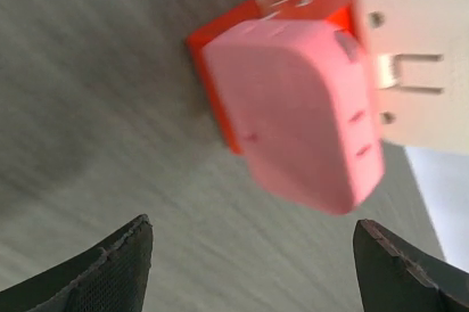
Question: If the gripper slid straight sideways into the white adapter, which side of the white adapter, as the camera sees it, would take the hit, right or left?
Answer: Left.

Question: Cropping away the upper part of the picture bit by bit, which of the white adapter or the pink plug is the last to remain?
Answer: The pink plug.

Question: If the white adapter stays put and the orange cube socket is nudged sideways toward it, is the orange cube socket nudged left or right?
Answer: Right.

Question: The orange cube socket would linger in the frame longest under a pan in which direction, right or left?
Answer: Right.

